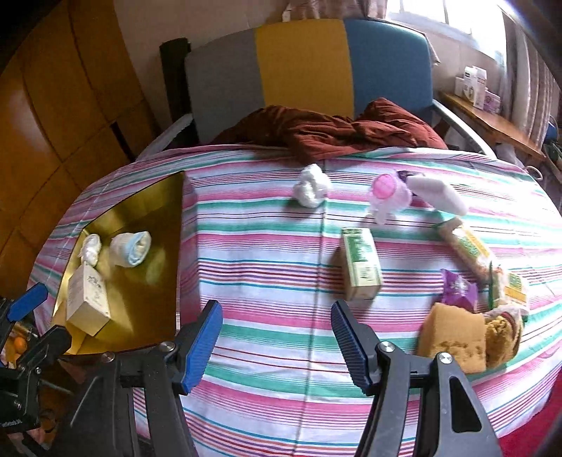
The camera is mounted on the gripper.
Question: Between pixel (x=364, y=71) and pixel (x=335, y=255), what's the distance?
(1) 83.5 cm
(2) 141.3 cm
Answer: (1)

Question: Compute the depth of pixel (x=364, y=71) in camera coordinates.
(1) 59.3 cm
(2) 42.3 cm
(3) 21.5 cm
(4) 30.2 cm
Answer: (1)

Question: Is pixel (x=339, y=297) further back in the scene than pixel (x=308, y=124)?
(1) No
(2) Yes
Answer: (1)

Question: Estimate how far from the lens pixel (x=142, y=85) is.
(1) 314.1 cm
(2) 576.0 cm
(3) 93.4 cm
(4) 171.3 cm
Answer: (3)

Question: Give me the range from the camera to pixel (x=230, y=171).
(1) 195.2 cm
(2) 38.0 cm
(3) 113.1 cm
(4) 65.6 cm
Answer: (2)

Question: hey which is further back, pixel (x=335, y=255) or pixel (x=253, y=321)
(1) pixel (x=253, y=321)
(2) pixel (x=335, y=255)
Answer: (2)

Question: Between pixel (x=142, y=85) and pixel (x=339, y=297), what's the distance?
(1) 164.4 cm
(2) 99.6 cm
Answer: (1)

